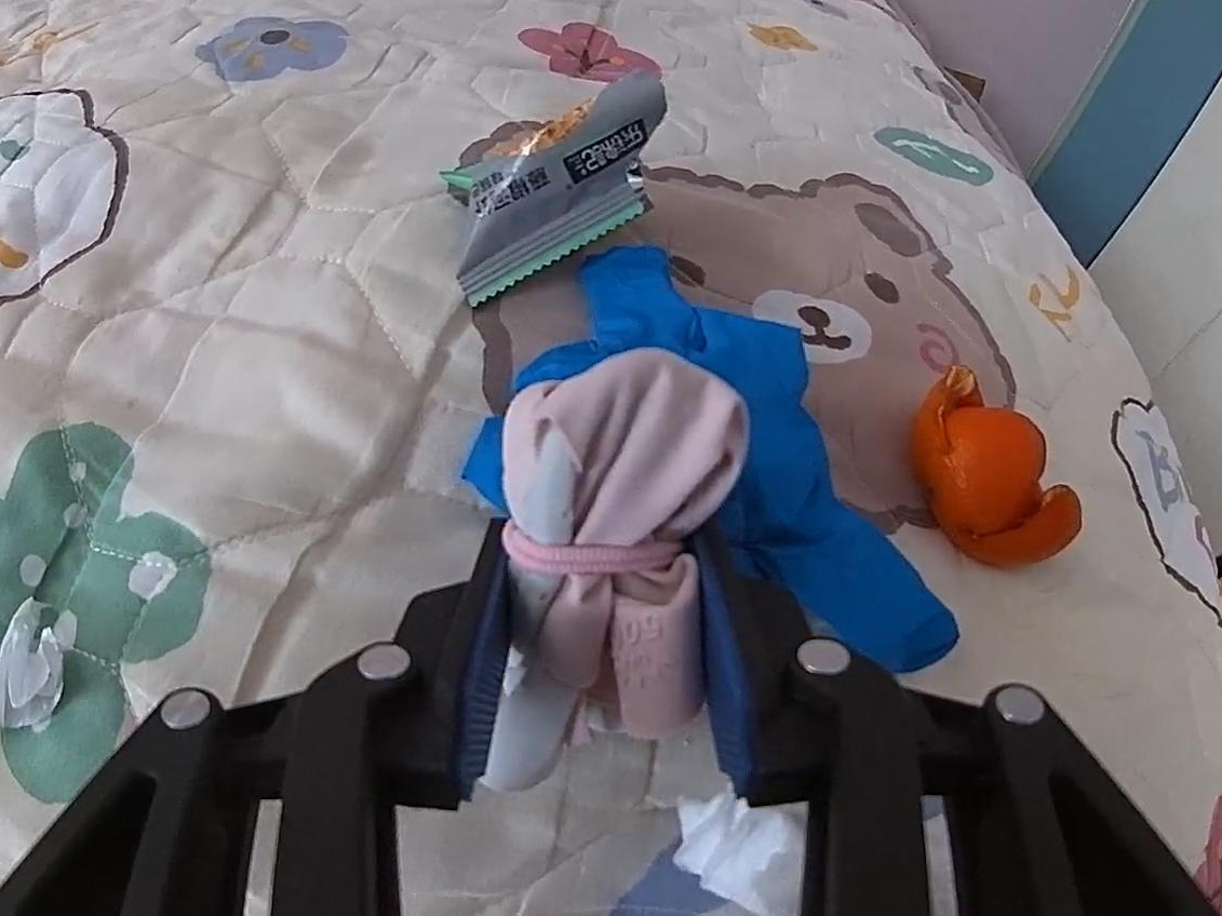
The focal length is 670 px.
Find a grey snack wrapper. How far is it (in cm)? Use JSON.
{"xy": [566, 188], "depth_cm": 18.2}
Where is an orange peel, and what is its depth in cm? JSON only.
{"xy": [992, 479], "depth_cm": 16.9}
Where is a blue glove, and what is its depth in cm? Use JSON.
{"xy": [769, 436], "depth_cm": 15.2}
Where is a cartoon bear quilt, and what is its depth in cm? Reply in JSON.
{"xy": [164, 283], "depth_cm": 17.2}
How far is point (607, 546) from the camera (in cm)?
9.8
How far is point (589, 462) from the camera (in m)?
0.097
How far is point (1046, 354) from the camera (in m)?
0.270
